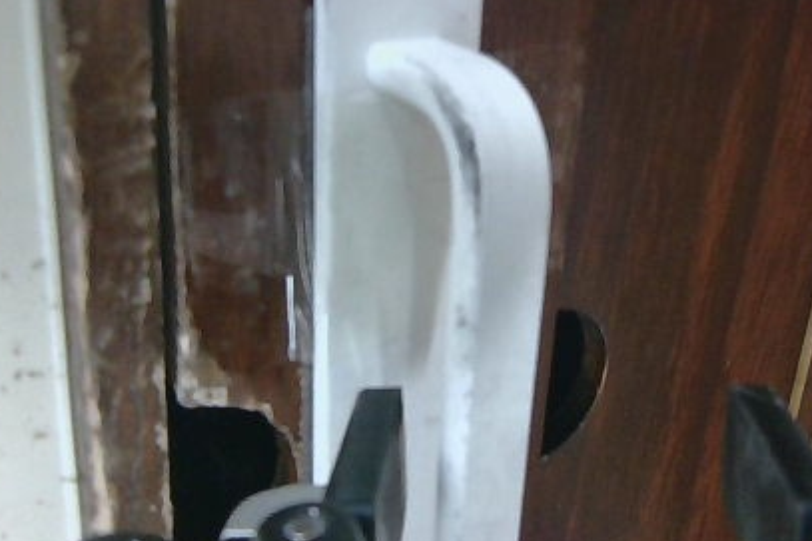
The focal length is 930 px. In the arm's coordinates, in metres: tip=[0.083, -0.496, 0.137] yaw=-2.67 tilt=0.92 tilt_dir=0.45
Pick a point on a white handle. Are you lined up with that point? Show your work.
White handle: pixel (404, 260)
Where the gripper would land if it went straight down: (563, 424)
Error right in the image ≈ -0.018 m
Error up in the image ≈ 0.029 m
Image right, in the arm's axes = (cos(yaw), sin(yaw)) = (cos(-2.67), sin(-2.67)) = (-0.891, -0.454)
Image up, in the arm's axes = (-sin(yaw), cos(yaw)) = (0.454, -0.891)
Move = error right · image right + error up · image up = -0.018 · (-0.891, -0.454) + 0.029 · (0.454, -0.891) = (0.029, -0.018) m
Goal = tip + move = (0.083, -0.496) + (0.029, -0.018) = (0.112, -0.514) m
Distance to move = √(0.029² + (-0.018)²) = 0.034 m
Lined up (within 0.02 m)? 0.034 ≥ 0.02, so no
